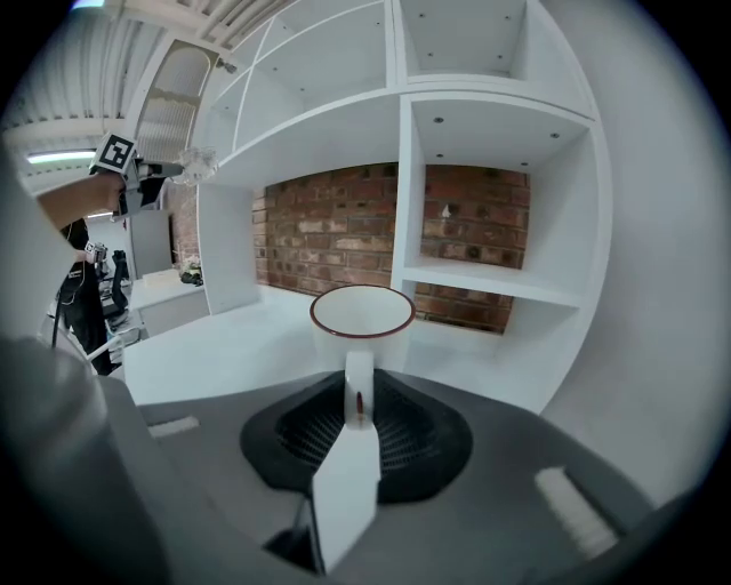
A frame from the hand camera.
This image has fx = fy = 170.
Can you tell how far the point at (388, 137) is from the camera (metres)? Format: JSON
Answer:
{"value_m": 0.289}
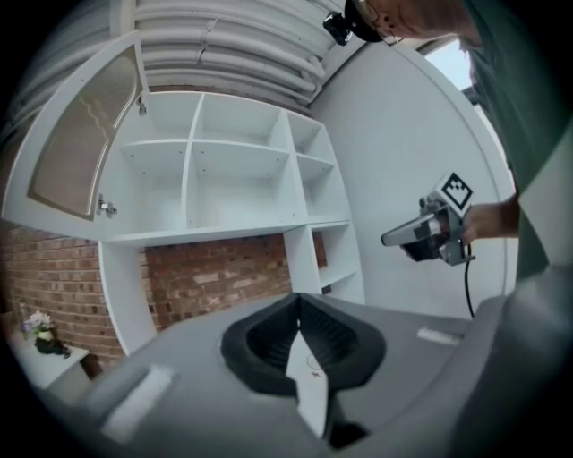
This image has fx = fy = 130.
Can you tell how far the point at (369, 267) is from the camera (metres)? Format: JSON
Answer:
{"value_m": 0.892}
